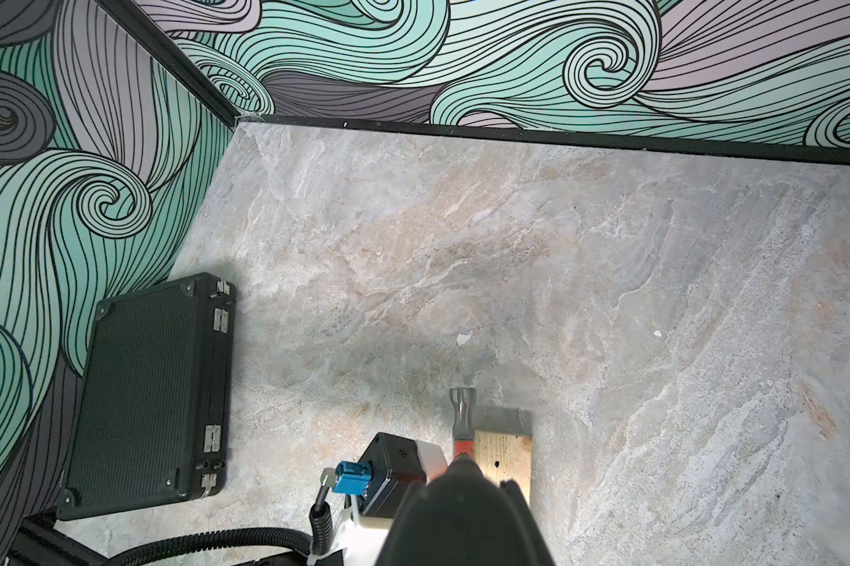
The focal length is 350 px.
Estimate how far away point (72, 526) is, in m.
0.52
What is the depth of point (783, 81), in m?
0.42
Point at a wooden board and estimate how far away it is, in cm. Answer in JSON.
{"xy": [501, 451], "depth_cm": 39.3}
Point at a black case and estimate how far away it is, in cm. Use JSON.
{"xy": [149, 434], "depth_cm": 46.6}
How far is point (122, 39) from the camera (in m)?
0.56
